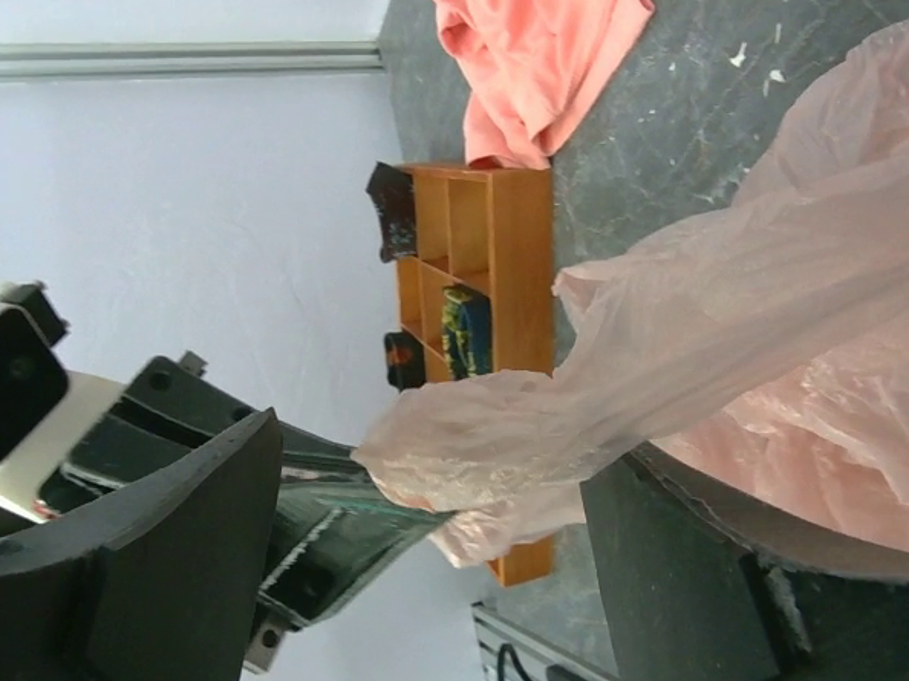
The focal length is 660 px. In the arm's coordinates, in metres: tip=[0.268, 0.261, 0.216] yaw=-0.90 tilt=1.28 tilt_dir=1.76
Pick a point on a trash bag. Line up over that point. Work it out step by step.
Trash bag: pixel (732, 355)
Where the gripper would land: (427, 425)
Offset right in the image ≈ 0.028 m
Offset up in the image ≈ 0.021 m
Image right, in the arm's axes = (cos(yaw), sin(yaw)) = (cos(-0.90), sin(-0.90)) = (0.622, -0.783)
Image up, in the arm's axes = (-sin(yaw), cos(yaw)) = (0.783, 0.622)
Move = offset right * image right + offset up * image up = 0.028 * (0.622, -0.783) + 0.021 * (0.783, 0.622) = (0.034, -0.009) m
New position = tip + move = (0.268, 0.261) + (0.034, -0.009) = (0.302, 0.252) m
Length of the move = sqrt(0.034^2 + (-0.009)^2) = 0.035 m
Lined up before moving (within 0.02 m)? 0.035 >= 0.02, so no
